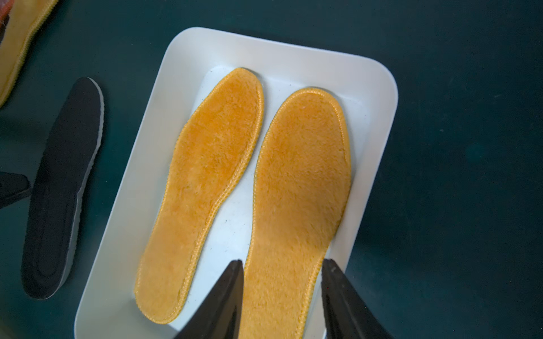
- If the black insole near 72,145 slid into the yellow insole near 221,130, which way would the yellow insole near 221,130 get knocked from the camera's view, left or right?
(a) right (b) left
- (a) right
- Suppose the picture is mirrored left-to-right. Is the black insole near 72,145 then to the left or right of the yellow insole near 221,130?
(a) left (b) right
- (b) right
